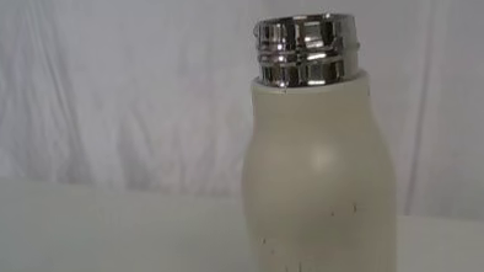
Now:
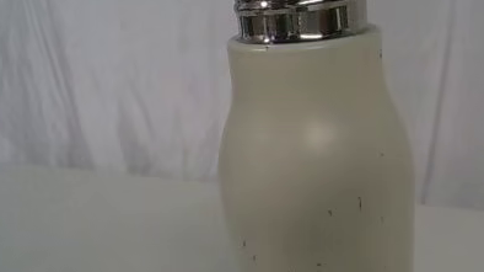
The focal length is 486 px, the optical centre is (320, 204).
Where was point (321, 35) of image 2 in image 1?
[324, 81]
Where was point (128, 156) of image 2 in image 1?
[128, 173]
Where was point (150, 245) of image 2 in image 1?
[155, 255]
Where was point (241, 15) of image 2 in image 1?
[263, 65]
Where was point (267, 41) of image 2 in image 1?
[282, 85]
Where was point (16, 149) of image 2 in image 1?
[17, 167]
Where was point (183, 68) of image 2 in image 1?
[182, 90]
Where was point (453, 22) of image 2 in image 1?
[432, 50]
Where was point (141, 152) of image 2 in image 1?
[141, 168]
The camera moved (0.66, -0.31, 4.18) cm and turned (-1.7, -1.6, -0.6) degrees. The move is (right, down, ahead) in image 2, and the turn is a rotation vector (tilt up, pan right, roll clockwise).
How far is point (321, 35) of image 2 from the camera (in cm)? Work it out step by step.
Match in image 1: (324, 81)
Lens distortion: small
Without the rotation = (324, 81) rotated by (1.7, 1.6, 0.6) degrees = (339, 66)
Shift in y = 66 - 35 = 31 px
Pixels from centre = 66 - 204 = -138 px
Depth = (focal length × move down - pixels from centre × move ahead) / shift = (486 × (-0.31) - (-138) × 4.18) / 31 = (-150.66 - (-576.84)) / 31 = 426.18 / 31 = 13.7 cm
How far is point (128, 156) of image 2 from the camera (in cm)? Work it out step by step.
Match in image 1: (128, 173)
Lens distortion: small
Without the rotation = (128, 173) rotated by (1.7, 1.6, 0.6) degrees = (143, 157)
Shift in x = 143 - 128 = 15 px
Pixels from centre = 143 - 320 = -177 px
Depth = (focal length × move right - pixels from centre × move ahead) / shift = (486 × 0.66 - (-177) × 4.18) / 15 = (320.76 - (-739.86)) / 15 = 1060.62 / 15 = 70.7 cm
